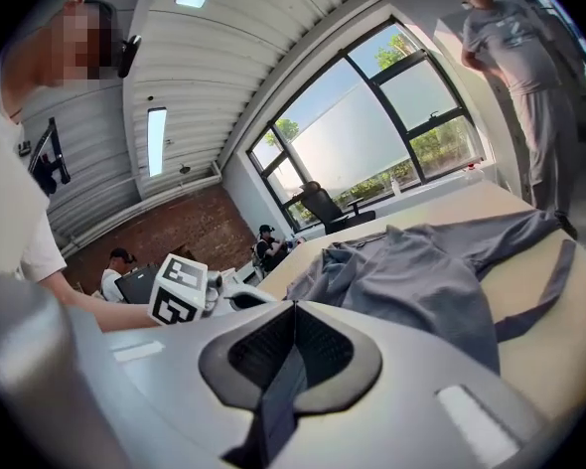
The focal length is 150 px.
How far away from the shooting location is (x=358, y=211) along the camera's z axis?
1.811m

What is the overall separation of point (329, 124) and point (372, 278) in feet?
7.727

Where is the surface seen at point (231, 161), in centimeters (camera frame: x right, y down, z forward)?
(-134.9, -159.0, 294.3)

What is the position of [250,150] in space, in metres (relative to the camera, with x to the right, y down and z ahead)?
(-0.916, -1.791, 2.877)

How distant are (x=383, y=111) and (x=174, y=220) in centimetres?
404.8

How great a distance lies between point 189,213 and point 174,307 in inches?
138.67

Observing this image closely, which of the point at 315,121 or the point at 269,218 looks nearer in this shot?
the point at 315,121

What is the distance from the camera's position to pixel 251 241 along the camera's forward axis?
3.726 m

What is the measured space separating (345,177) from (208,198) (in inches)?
118.86

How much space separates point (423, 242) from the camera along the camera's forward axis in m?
0.285

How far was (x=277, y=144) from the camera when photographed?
251.6 centimetres

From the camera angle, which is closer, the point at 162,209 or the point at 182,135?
the point at 182,135

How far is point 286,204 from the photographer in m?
3.064

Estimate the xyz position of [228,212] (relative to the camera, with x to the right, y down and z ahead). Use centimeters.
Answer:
(-158.0, -54.4, 349.9)

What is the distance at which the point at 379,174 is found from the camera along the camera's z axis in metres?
1.847

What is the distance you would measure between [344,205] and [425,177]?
1307 millimetres

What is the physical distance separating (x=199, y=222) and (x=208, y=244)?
1.789 ft

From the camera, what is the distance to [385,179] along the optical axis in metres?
1.834

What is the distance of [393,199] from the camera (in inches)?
67.42

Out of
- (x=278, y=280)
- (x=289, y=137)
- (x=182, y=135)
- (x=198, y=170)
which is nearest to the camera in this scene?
(x=278, y=280)

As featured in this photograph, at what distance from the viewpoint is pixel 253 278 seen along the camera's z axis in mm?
3463

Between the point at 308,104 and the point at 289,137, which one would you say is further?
the point at 289,137

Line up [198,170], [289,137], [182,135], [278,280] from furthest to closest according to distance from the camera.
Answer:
[198,170] → [289,137] → [182,135] → [278,280]
